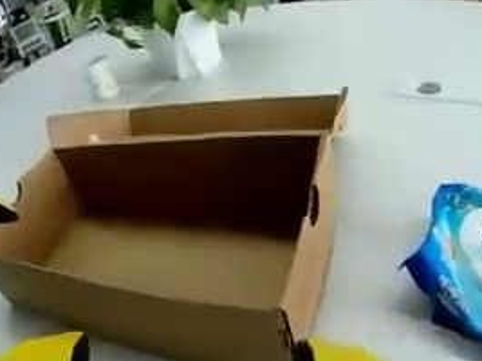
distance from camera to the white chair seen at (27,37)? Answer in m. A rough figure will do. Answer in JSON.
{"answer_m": 5.14}
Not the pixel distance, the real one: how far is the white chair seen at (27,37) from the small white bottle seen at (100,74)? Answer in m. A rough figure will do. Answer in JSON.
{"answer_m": 5.20}
